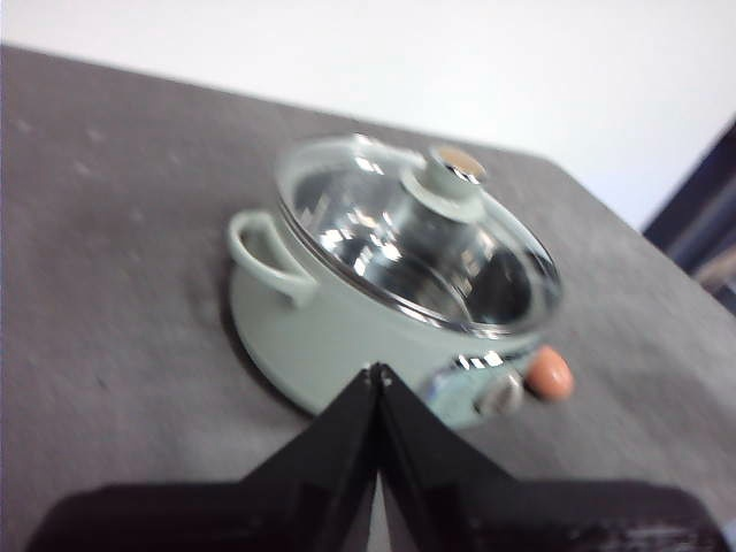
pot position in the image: (346, 328)
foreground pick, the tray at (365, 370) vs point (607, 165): No tray in this image
